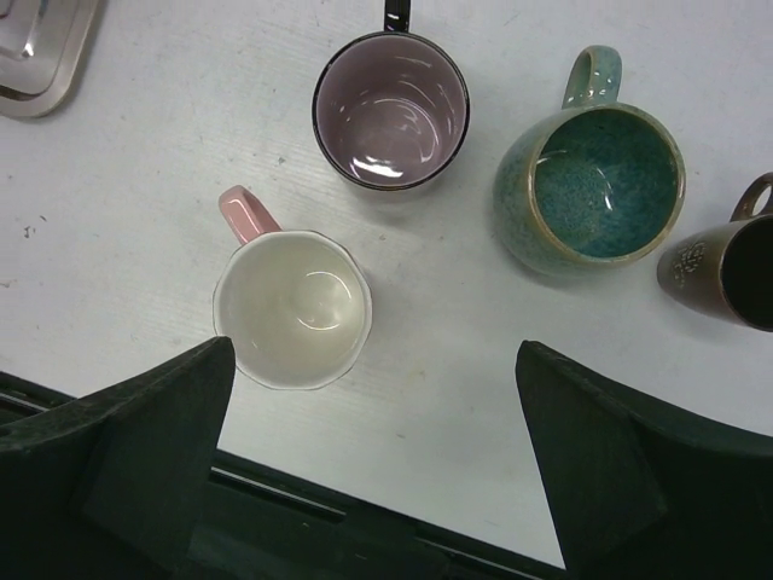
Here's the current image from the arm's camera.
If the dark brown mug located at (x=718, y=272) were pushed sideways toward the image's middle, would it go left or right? Left.
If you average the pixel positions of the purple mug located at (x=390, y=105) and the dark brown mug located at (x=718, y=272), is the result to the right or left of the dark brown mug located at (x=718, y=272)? Left.
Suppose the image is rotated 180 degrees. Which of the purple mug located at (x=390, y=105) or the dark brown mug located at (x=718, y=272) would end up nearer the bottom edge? The purple mug.
